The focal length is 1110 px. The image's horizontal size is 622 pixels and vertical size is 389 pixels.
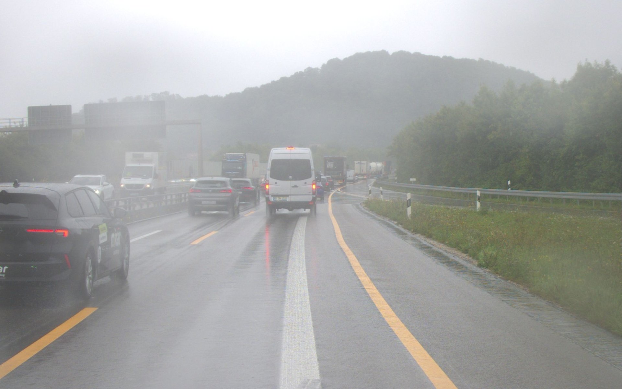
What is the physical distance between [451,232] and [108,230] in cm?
1630

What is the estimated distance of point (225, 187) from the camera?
42.2m

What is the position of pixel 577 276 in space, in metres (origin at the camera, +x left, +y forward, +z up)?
(-3.77, 15.59, -1.20)

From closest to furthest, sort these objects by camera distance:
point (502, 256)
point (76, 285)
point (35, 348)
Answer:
point (35, 348) < point (76, 285) < point (502, 256)

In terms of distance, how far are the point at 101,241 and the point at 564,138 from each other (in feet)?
188

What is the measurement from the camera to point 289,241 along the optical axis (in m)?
42.0

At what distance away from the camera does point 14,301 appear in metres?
12.4

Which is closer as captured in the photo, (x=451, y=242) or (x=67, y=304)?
(x=67, y=304)

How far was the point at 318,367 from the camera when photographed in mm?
8965

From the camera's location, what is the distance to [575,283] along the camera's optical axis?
1465cm

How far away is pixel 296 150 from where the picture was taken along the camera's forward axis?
42035mm

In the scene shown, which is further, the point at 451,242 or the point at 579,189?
the point at 579,189

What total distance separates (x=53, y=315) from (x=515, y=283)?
7.25 m

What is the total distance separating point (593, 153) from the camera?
63.5 m

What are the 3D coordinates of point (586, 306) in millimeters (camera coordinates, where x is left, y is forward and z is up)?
(-3264, 13065, -1356)

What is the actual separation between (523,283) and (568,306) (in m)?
2.68

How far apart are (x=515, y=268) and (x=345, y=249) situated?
5.93 meters

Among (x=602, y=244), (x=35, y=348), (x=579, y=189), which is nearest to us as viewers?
(x=35, y=348)

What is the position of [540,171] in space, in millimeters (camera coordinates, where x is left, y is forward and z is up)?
(-15361, 73551, 1267)

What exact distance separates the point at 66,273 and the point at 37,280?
352 millimetres

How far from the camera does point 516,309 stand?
12811 mm

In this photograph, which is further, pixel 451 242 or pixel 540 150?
pixel 540 150

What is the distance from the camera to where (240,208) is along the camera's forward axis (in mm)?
42295
